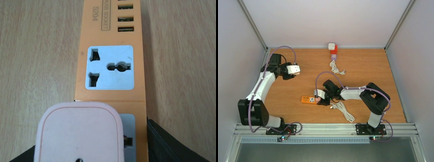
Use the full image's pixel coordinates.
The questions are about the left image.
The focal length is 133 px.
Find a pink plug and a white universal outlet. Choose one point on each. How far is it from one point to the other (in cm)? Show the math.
Pink plug: at (79, 135), depth ≈ 4.3 cm
White universal outlet: at (109, 67), depth ≈ 9.7 cm
Difference across the image ≈ 2.9 cm
Depth difference = 9.7 − 4.3 = 5.4 cm
Straight-line distance = √(difference across the image² + depth difference²) = √(2.9² + 5.4²) = 6.1 cm
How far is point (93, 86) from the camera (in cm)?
9.1
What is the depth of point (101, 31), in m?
0.103
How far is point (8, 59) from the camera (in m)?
0.139
